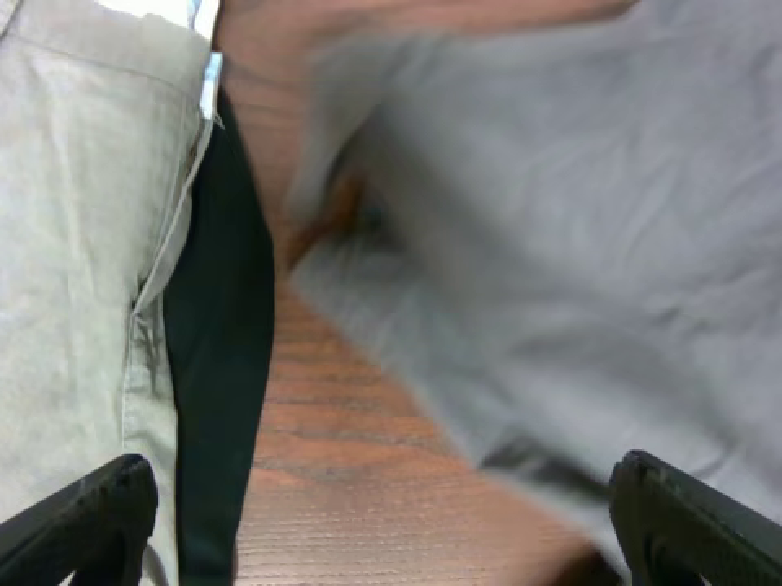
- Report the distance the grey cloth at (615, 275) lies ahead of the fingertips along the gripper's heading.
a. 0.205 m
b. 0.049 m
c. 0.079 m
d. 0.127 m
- a. 0.205 m
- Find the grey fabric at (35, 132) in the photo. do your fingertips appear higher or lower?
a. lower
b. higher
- a. lower
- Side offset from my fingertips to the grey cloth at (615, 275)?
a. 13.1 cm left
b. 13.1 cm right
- b. 13.1 cm right
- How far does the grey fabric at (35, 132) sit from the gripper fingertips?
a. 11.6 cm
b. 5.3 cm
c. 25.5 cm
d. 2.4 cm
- c. 25.5 cm
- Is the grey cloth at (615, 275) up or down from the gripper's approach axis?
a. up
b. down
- b. down
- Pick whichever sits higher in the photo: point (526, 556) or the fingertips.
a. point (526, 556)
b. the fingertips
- b. the fingertips
